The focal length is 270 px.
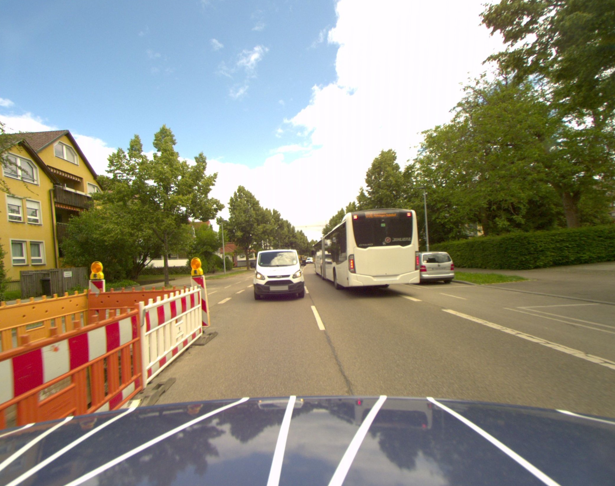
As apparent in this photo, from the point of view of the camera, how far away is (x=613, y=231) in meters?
15.6

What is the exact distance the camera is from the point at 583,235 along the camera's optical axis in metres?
15.6

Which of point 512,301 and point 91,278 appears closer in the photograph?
point 512,301

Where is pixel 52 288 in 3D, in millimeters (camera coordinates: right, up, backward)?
(-13047, -2298, -12847)

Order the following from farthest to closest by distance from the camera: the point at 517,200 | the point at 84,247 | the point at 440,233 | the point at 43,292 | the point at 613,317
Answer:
1. the point at 440,233
2. the point at 517,200
3. the point at 84,247
4. the point at 43,292
5. the point at 613,317

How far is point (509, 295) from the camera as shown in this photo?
9671 millimetres

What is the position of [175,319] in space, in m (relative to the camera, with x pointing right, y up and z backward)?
(-2.00, -1.16, -3.87)

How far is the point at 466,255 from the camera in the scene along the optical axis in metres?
20.9

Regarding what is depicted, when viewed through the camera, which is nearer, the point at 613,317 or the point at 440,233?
the point at 613,317

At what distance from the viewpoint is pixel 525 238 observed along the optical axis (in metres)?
16.0

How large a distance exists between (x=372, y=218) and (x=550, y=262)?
45.6 feet

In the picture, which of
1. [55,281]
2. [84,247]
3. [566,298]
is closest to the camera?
[566,298]

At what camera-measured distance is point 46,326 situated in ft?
13.5

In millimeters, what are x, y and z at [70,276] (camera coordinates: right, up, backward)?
(-12660, -1762, -13460)

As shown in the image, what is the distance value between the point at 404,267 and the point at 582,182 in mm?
16641

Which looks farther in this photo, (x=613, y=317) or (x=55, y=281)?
(x=55, y=281)

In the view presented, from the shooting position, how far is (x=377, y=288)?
27.5ft

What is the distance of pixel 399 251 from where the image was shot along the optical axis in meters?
8.49

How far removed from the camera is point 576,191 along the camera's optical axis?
15792mm

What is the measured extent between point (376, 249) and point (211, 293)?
938 cm

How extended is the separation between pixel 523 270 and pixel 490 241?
2.83m

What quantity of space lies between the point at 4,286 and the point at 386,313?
13754 mm

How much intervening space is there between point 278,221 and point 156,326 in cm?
5320
